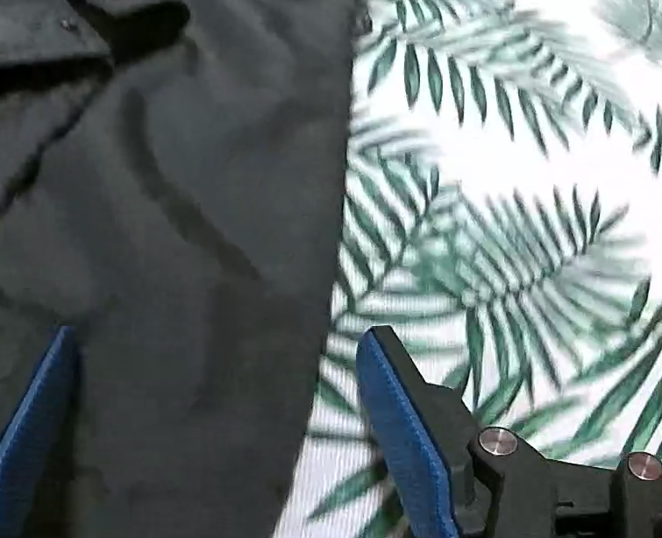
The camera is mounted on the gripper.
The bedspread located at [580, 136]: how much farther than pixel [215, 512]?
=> ~11.0 centimetres.
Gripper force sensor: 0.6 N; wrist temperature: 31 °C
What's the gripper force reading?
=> The gripper force sensor reads 0.6 N.
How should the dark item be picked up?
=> Pinch a fold and lift gently.
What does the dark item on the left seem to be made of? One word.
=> Fabric
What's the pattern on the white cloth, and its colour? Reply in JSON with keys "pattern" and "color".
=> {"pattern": "palm leaves", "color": "green"}
